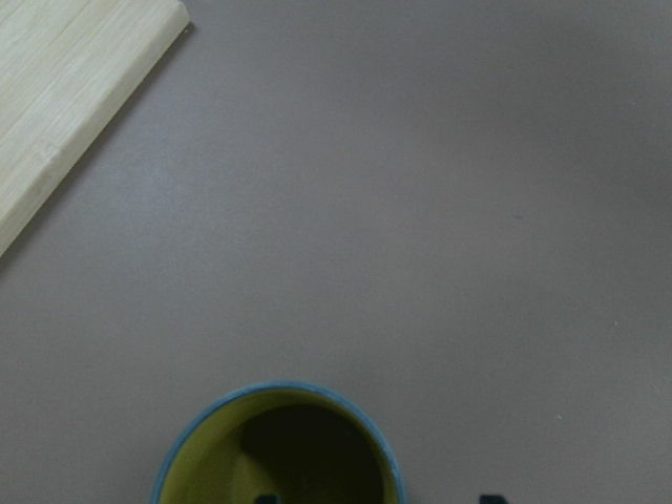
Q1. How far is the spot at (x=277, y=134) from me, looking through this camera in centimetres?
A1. about 32.1 cm

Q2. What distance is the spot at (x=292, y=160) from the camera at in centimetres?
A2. about 31.4 cm

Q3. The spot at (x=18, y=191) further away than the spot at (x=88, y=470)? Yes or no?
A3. yes

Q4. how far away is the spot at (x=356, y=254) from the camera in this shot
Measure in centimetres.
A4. about 28.9 cm

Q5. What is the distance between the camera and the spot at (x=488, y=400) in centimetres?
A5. about 25.7 cm

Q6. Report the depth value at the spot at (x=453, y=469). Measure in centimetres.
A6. about 24.5 cm

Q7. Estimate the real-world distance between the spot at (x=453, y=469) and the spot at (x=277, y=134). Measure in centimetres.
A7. about 22.5 cm

